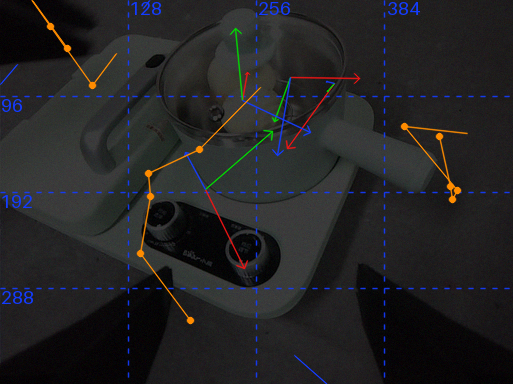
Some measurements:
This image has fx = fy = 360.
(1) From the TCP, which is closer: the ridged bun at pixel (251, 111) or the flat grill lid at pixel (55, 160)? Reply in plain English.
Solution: The ridged bun is closer.
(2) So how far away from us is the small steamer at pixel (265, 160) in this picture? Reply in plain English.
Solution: 279 millimetres.
